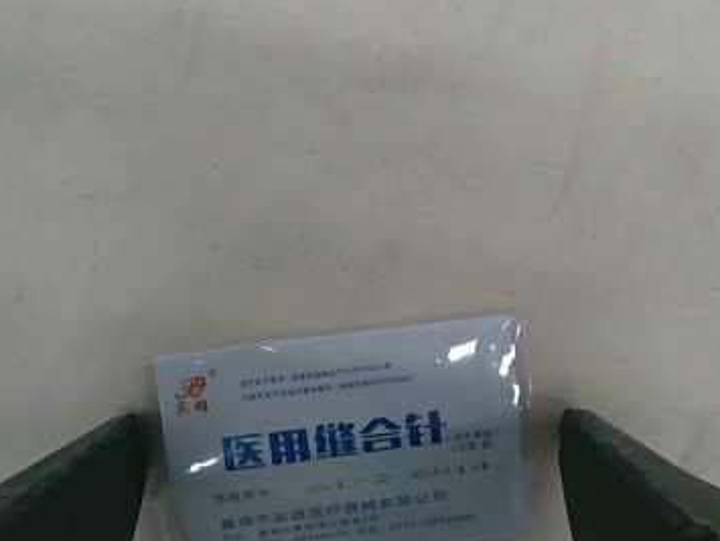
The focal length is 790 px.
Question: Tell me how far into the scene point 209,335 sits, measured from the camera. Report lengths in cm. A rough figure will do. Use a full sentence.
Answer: From the lens, point 209,335 is about 15 cm away.

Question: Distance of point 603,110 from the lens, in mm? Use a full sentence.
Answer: Point 603,110 lies at roughly 146 mm from the camera.

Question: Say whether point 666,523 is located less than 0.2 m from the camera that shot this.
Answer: Yes.

